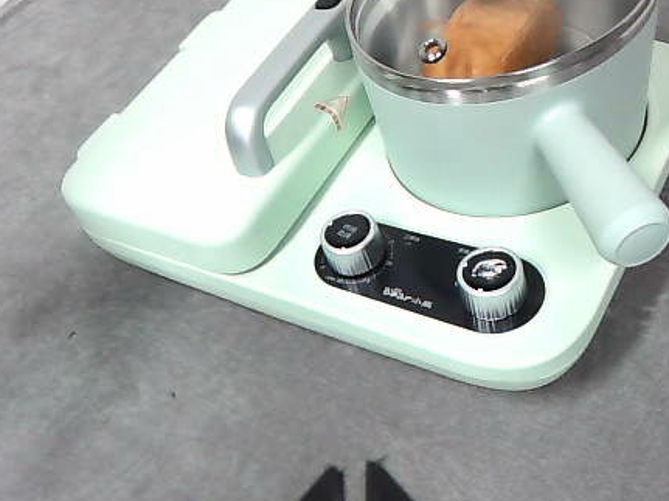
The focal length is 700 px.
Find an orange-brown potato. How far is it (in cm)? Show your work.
Location: (502, 30)
Opposite edges: (444, 39), (560, 20)
Span in the image = sqrt((560 - 444)^2 + (39 - 20)^2) = 118 px
Actual span ≈ 6.0 cm
Depth = focal length * actual span / span in the image = 700 * 6.0 / 118 = 35.6 cm
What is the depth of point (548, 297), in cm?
34.8
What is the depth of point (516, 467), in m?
0.361
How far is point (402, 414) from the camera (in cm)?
39.5
